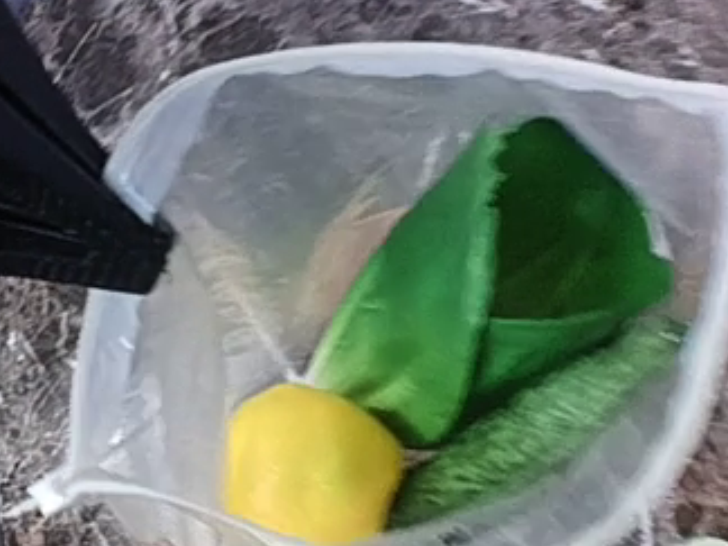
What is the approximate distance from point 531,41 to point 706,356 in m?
0.351

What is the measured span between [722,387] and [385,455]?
0.682 feet

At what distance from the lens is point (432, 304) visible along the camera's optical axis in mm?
205

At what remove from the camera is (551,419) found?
0.201m

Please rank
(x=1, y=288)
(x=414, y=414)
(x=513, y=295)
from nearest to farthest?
1. (x=513, y=295)
2. (x=414, y=414)
3. (x=1, y=288)

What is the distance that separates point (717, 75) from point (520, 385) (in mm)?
297

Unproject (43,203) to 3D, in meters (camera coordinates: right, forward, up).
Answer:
(-0.063, 0.142, 0.013)

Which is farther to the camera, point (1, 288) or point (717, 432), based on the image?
point (1, 288)

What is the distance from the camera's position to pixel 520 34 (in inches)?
18.14

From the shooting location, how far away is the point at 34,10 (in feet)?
2.029

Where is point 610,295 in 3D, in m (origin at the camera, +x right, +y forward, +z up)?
(0.066, 0.201, -0.007)

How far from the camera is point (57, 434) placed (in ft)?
1.452

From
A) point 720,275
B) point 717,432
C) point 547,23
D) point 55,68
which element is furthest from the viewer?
point 55,68

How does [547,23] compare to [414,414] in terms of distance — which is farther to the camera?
[547,23]

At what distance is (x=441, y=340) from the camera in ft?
0.693

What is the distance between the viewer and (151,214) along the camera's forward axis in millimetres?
156

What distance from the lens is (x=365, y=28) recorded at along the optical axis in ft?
1.630

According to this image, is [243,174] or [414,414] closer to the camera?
[243,174]

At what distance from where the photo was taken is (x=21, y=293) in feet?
1.620

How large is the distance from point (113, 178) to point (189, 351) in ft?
0.177

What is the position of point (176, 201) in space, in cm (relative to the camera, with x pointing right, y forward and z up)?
(-4.0, 16.1, 1.5)

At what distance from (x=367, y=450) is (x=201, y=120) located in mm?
119

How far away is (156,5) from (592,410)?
19.80 inches
